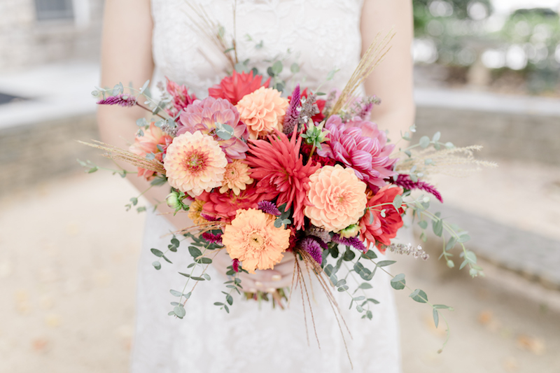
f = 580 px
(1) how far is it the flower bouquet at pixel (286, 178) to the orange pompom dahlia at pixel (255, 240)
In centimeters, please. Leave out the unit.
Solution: 8.1
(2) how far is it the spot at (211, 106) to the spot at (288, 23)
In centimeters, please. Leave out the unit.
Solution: 29.4
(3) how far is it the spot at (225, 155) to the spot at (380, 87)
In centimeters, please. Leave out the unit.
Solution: 36.7
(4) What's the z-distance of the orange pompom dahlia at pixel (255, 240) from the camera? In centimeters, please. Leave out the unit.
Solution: 68.2
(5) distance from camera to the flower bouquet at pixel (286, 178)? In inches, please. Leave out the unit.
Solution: 26.9
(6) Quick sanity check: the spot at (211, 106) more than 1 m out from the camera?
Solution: No.
